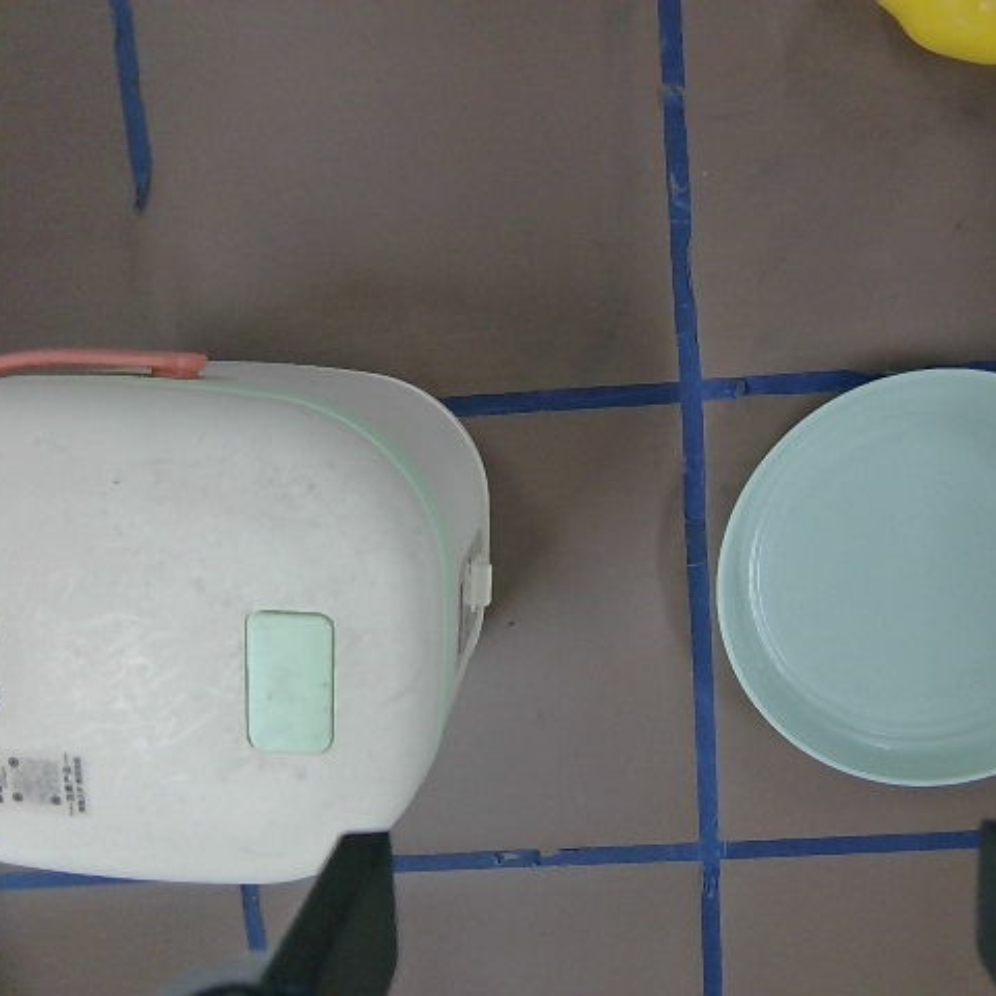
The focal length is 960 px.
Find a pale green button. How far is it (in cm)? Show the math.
Location: (287, 644)
Opposite edges: (247, 682), (333, 682)
Span in pixels = 333 - 247 = 86 px
Actual span ≈ 2.5 cm
Depth = focal length * actual span / span in pixels = 960 * 2.5 / 86 = 27.9 cm
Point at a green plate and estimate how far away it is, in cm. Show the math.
Location: (938, 559)
Opposite edges: (936, 370), (936, 783)
Span in pixels = 783 - 370 = 413 px
Actual span ≈ 20.2 cm
Depth = focal length * actual span / span in pixels = 960 * 20.2 / 413 = 47.0 cm
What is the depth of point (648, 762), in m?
0.491
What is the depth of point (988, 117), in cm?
42.4
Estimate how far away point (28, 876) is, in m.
0.514
